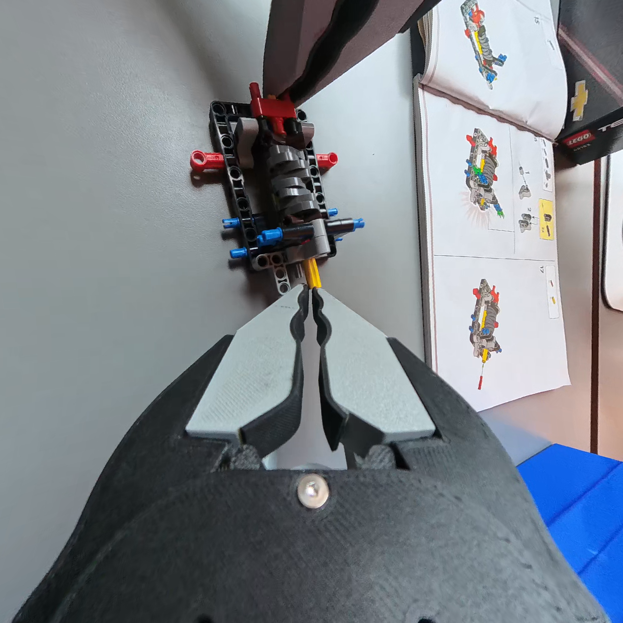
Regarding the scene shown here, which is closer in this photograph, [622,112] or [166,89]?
[166,89]

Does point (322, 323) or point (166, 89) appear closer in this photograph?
point (322, 323)

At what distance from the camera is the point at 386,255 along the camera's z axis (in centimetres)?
19.3

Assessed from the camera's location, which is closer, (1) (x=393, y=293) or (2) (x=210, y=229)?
(2) (x=210, y=229)

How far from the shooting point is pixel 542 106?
25.2 centimetres

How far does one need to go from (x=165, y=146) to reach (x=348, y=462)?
0.211m

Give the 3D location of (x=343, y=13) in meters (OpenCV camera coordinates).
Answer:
(0.014, -0.130, 0.114)

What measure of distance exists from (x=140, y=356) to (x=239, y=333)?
0.067 m

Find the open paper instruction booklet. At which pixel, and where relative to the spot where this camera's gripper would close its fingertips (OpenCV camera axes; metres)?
[489,236], offset (0.159, -0.053, 0.081)

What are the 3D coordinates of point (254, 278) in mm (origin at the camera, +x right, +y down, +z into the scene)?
(-33, -19, 152)

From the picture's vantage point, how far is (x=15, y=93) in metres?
0.111

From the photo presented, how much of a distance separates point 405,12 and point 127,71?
0.432 ft

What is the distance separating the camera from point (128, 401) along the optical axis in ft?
0.414

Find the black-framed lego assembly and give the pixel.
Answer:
[273, 189]

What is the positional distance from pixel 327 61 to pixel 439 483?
16.8 cm

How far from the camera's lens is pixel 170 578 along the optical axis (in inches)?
1.56

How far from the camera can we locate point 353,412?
0.069 metres

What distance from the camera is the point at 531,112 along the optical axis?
24.8 centimetres

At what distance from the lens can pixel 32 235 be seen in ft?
0.369
